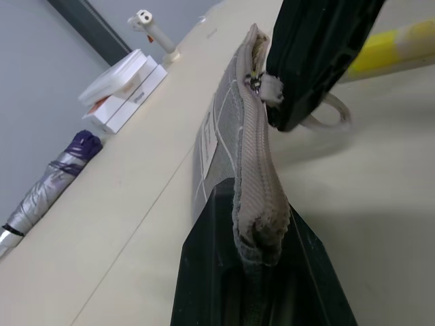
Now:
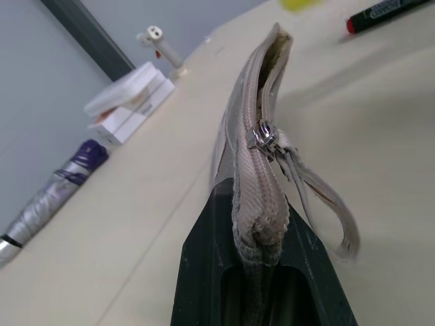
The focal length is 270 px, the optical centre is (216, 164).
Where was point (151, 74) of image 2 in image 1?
[141, 61]
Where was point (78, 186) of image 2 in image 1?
[74, 176]
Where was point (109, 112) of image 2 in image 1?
[102, 101]
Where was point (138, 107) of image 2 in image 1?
[130, 95]
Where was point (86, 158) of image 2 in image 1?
[80, 149]
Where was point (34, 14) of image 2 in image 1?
[25, 0]
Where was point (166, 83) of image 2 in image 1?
[157, 70]
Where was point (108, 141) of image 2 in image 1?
[103, 130]
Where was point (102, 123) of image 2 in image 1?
[94, 114]
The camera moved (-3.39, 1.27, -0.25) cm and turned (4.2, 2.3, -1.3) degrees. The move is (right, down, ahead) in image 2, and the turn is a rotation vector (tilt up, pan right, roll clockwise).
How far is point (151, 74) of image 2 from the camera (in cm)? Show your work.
In image 1: (141, 61)
Lens distortion: small
Without the rotation = (141, 61) rotated by (-4.2, -2.3, 1.3) degrees = (133, 80)
Disparity in x = 133 - 151 = -18 px
Pixels from centre = 133 - 216 = -83 px
Depth = (focal length · move right - pixels from centre · move ahead) / disparity = (270 · (-3.39) - (-83) · (-0.25)) / (-18) = (-915.3 - 20.75) / (-18) = -936.05 / (-18) = 52.0 cm
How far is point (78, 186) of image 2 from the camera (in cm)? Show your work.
In image 1: (74, 176)
Lens distortion: small
Without the rotation = (74, 176) rotated by (-4.2, -2.3, 1.3) degrees = (59, 193)
Disparity in x = 59 - 78 = -19 px
Pixels from centre = 59 - 216 = -157 px
Depth = (focal length · move right - pixels from centre · move ahead) / disparity = (270 · (-3.39) - (-157) · (-0.25)) / (-19) = (-915.3 - 39.25) / (-19) = -954.55 / (-19) = 50.2 cm
